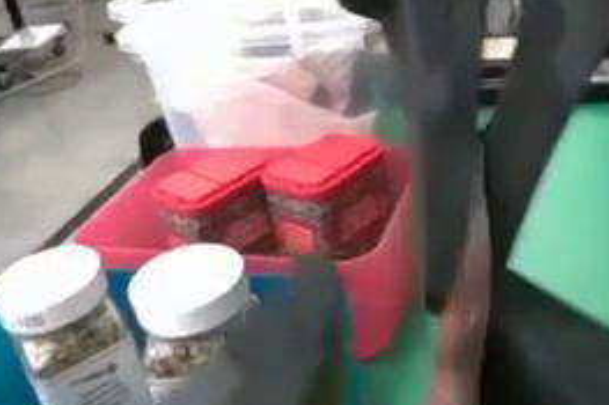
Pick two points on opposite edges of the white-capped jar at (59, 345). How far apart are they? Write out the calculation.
Actual span ≈ 4.1 cm
Endpoints: (24, 363), (119, 315)
Span in the image = √((119 − 24)² + (363 − 315)²) = 106 px
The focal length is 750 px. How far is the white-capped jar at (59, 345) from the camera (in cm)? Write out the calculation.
Depth = focal length × actual span ÷ span in the image = 750 × 4.1 ÷ 106 = 29.0 cm
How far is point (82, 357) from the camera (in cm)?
30.7
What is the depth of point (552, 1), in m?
0.116
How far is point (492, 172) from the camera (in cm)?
11.5
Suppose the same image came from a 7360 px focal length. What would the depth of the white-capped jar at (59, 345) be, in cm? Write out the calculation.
Depth = focal length × actual span ÷ span in the image = 7360 × 4.1 ÷ 106 = 284.7 cm
